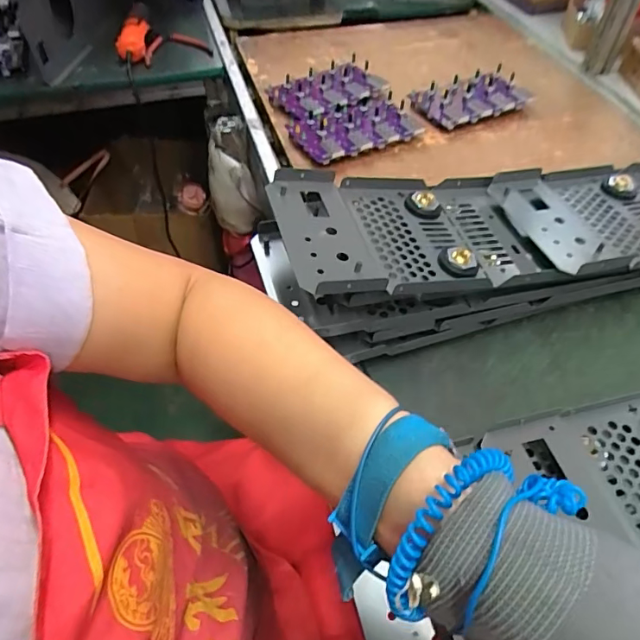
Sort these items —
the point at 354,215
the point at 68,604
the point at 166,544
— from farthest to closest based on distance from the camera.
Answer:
the point at 354,215
the point at 166,544
the point at 68,604

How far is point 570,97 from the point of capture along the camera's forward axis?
844 millimetres

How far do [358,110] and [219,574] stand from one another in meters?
0.69

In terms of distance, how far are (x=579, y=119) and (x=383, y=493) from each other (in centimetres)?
81.8

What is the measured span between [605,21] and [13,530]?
3.588ft

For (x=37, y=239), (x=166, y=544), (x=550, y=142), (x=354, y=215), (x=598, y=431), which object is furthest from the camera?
(x=550, y=142)

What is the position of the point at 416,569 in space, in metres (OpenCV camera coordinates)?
(0.033, 0.084, 0.160)

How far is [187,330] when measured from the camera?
0.28 m

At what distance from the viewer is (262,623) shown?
425mm

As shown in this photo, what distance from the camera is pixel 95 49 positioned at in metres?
0.97

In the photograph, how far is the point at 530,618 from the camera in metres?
0.14

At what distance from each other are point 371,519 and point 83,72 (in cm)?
101.8

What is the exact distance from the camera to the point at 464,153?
2.476ft

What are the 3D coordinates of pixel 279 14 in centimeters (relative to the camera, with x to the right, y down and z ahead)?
(-7.9, -60.9, 102.0)

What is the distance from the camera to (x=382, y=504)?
0.18 meters

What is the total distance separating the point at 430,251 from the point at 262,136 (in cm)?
42.9

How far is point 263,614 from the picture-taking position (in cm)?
43.1

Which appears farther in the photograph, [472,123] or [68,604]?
[472,123]

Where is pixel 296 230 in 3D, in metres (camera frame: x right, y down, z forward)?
(-0.020, -0.079, 0.446)

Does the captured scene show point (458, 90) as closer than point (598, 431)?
No

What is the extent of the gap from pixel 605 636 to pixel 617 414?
314 mm

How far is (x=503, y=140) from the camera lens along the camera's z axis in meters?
0.77

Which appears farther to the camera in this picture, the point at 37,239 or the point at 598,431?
the point at 598,431
